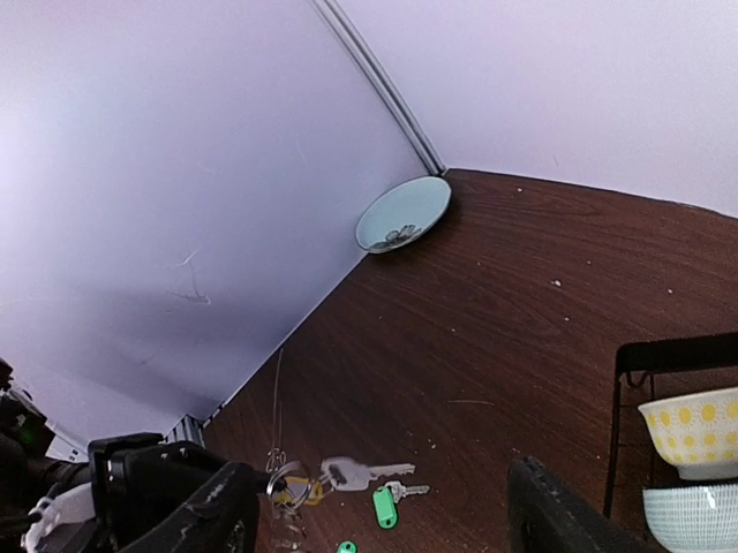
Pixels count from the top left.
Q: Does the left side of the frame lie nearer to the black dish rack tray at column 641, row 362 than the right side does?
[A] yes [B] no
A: B
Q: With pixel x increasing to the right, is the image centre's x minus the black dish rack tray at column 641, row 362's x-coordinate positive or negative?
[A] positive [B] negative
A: B
